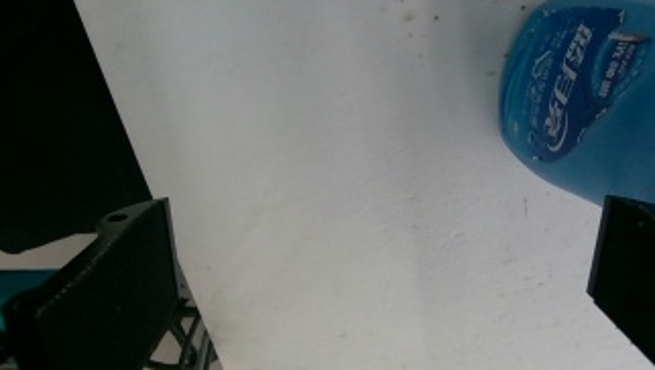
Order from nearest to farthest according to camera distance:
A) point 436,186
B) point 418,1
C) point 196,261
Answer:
1. point 418,1
2. point 436,186
3. point 196,261

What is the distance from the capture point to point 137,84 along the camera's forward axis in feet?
0.884

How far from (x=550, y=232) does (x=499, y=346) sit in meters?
0.096

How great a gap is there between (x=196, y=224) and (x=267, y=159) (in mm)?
69

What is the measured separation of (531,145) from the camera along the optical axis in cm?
21.1

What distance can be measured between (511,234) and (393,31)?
0.152 meters

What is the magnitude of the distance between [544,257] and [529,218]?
0.103ft

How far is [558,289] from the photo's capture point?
0.989ft

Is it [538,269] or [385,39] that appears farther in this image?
[538,269]

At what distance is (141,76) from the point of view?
10.54 inches

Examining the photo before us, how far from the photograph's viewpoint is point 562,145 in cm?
18.1

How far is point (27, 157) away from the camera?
31.2 centimetres

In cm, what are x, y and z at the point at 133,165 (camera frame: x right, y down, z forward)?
(-13.1, -1.3, 30.0)

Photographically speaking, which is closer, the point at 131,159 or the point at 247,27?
the point at 247,27

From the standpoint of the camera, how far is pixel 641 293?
0.269ft

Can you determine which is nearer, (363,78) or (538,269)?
(363,78)

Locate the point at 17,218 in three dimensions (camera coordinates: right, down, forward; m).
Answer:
(-0.230, 0.025, 0.329)

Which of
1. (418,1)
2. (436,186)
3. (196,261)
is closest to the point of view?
(418,1)

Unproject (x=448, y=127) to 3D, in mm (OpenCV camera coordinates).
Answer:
(73, -35, 266)

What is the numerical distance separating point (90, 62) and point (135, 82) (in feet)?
0.141

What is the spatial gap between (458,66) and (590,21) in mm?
83

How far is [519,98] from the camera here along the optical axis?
22.5 centimetres

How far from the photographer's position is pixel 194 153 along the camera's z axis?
0.283 m
